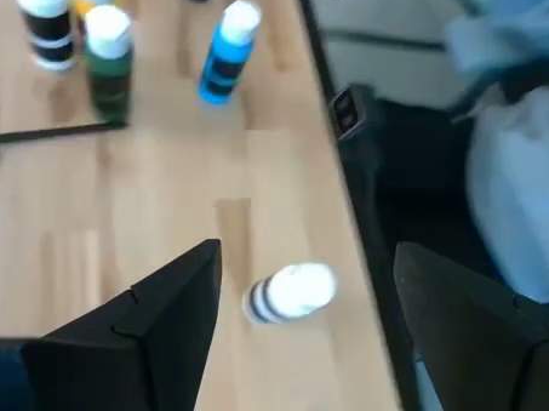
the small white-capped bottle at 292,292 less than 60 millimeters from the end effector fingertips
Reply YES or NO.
NO.
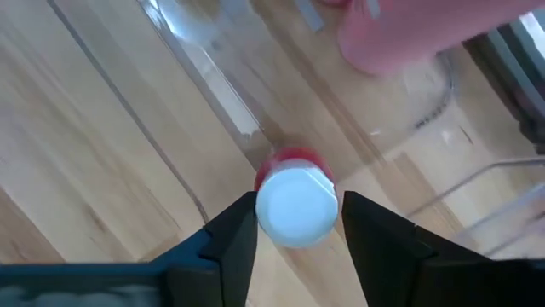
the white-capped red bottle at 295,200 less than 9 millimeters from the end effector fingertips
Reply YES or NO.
NO.
